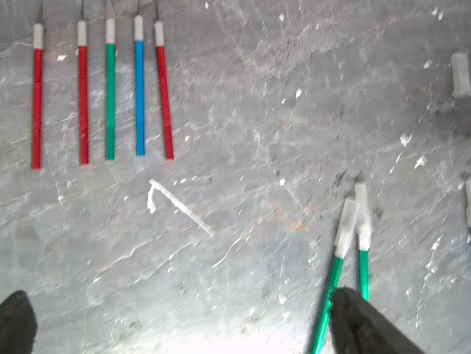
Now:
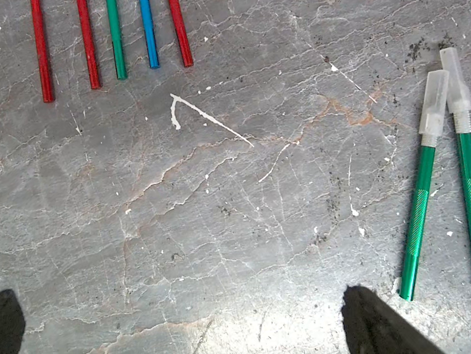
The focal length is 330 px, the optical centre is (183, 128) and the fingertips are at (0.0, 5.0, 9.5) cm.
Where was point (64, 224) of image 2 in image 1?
[33, 286]
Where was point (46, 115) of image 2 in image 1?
[30, 179]
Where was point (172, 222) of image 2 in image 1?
[135, 293]
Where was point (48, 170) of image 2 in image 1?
[24, 232]
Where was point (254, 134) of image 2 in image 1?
[214, 226]
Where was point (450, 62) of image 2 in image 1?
[361, 194]
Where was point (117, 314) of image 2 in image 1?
out of view
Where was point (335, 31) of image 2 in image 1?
[287, 153]
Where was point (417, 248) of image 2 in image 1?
[322, 332]
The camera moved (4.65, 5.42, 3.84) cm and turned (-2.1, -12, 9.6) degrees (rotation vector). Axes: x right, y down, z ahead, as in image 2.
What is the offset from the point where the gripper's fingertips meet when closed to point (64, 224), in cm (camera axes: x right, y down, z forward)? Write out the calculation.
Match in image 1: (33, 286)
Lens distortion: small
Corrected for the turn = (33, 286) rotated by (2.1, 12, -9.6) degrees = (136, 278)
Parallax in x = 136 - 64 = 72 px
Pixels from centre = 136 - 183 = -47 px
Depth = (focal length * move right - pixels from centre * move ahead) / parallax = (330 * 4.65 - (-47) * 3.84) / 72 = (1534.5 - (-180.48)) / 72 = 1714.98 / 72 = 23.8 cm
Right of the camera: about -8.6 cm
Down from the camera: about 6.6 cm
Offset = (right, down, depth) - fingertips = (-8.6, 6.6, 23.8) - (0.0, 5.0, 9.5) = (-8.6, 1.6, 14.3) cm
Between the fingers? no
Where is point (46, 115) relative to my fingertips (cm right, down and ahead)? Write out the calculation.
Match in image 1: (30, 179)
Lens distortion: small
Corrected for the turn = (30, 179) rotated by (2.1, 12, -9.6) degrees = (117, 181)
Parallax in x = 117 - 46 = 71 px
Pixels from centre = 117 - 183 = -66 px
Depth = (focal length * move right - pixels from centre * move ahead) / parallax = (330 * 4.65 - (-66) * 3.84) / 71 = (1534.5 - (-253.44)) / 71 = 1787.94 / 71 = 25.2 cm
Right of the camera = (x - centre x) * depth / focal length = (46 - 183) * 25.2 / 330 = -10.5 cm
Down from the camera = (y - centre y) * depth / focal length = (115 - 128) * 25.2 / 330 = -1.0 cm
Offset = (right, down, depth) - fingertips = (-10.5, -1.0, 25.2) - (0.0, 5.0, 9.5) = (-10.5, -6.0, 15.7) cm
Between the fingers? no
